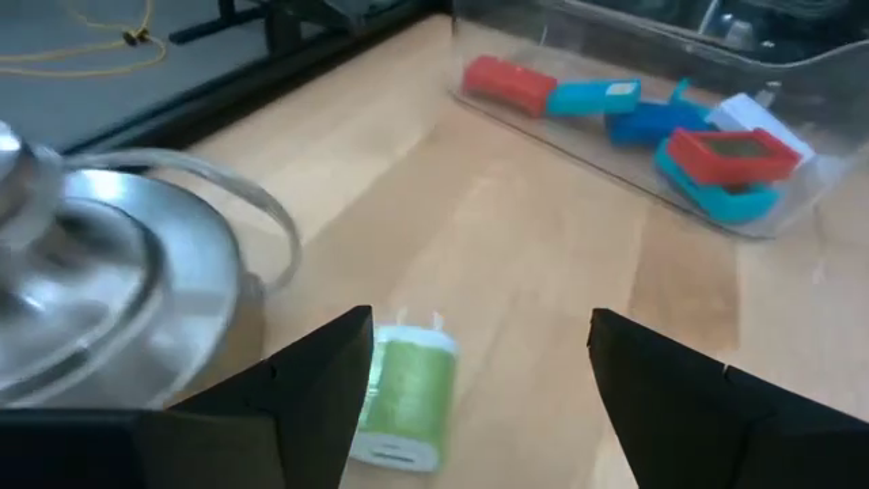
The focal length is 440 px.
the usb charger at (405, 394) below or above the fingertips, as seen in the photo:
below
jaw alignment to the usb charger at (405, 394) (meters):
left 0.020 / down 0.026
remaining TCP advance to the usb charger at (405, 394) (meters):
0.007
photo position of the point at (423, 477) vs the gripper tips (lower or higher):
lower
